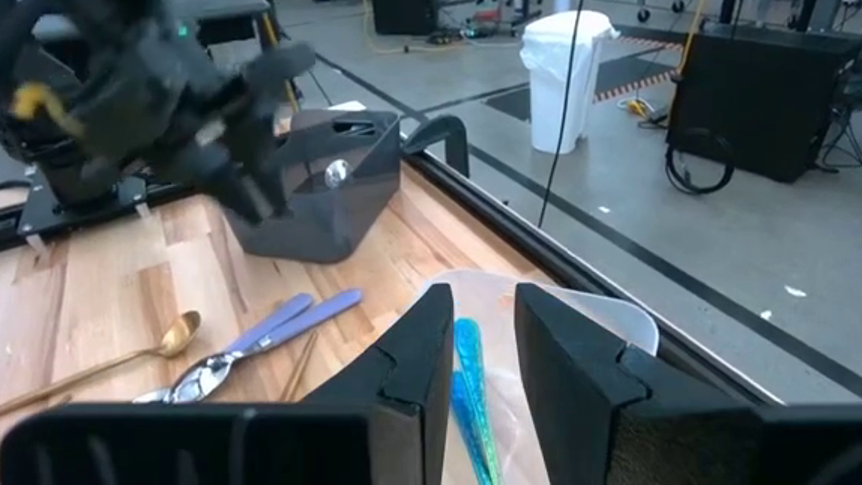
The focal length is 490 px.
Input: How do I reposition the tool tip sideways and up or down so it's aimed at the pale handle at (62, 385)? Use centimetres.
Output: 30.0 centimeters to the left and 19.0 centimeters down, then it's aligned.
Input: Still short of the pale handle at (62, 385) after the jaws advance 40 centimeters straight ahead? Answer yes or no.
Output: no
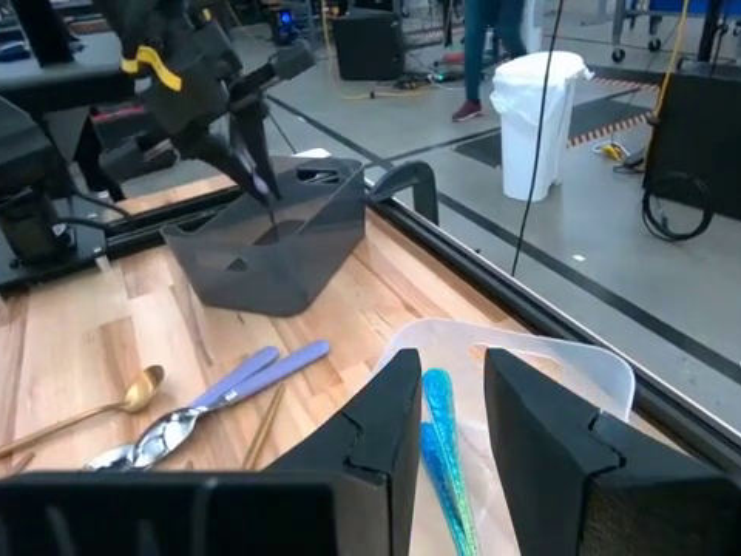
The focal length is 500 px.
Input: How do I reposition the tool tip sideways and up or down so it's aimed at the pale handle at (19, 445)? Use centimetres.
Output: 30.0 centimeters to the left and 18.5 centimeters down, then it's aligned.
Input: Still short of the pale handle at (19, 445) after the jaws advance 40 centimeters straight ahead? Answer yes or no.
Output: no
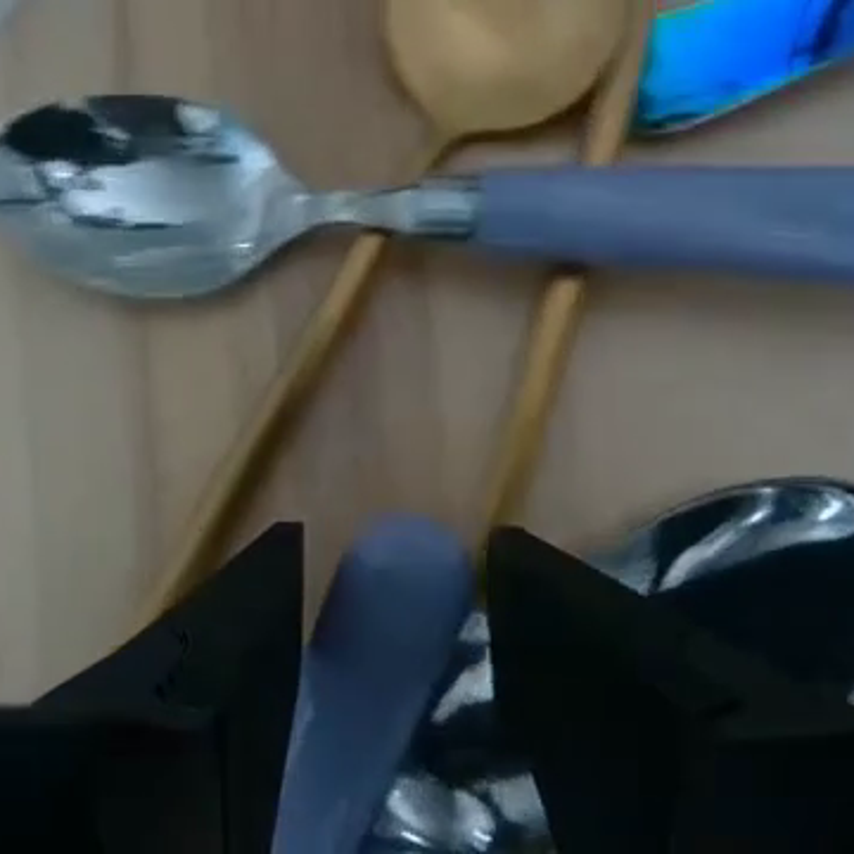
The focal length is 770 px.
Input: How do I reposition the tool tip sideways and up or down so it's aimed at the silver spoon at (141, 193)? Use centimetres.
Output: 4.2 centimeters to the left and 5.0 centimeters up, then it's aligned.
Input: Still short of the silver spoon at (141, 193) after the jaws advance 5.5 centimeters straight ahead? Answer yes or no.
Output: no
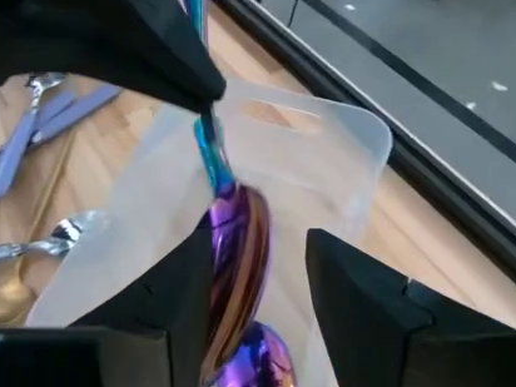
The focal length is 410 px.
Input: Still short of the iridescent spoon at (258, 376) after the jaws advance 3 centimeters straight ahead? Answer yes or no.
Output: yes
